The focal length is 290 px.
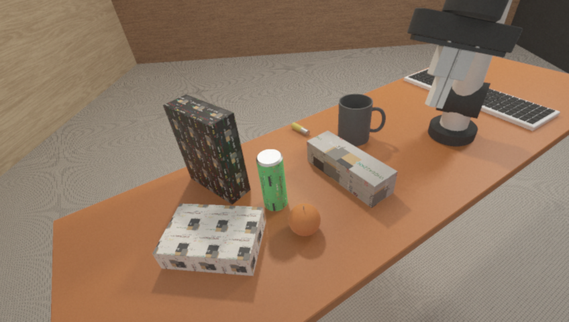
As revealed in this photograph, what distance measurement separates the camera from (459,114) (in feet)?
2.368

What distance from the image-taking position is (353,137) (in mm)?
777

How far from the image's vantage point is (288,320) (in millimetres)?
457

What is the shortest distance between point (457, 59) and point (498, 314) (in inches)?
55.60

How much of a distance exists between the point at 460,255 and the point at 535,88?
908mm

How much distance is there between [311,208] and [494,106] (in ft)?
2.238

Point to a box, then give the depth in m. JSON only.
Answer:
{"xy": [209, 146], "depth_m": 0.577}

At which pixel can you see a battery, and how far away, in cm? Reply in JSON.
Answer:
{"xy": [300, 129], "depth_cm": 85.5}

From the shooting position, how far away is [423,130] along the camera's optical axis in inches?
32.44

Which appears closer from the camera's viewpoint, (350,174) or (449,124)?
(350,174)

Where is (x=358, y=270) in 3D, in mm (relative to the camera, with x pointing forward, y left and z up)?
(511, -130, -192)

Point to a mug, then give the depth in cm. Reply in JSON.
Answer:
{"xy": [357, 119], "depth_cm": 74.1}

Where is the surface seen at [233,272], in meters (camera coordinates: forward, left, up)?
(0.521, 0.090, -0.198)

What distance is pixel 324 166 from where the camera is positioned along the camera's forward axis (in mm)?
704

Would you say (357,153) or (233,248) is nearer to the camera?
(233,248)

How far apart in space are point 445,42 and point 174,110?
48.3cm

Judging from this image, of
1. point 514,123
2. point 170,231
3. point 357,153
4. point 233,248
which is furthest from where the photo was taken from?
point 514,123

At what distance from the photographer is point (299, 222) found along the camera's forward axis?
54.4 centimetres

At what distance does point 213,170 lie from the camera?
0.627 meters

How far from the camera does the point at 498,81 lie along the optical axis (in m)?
1.013
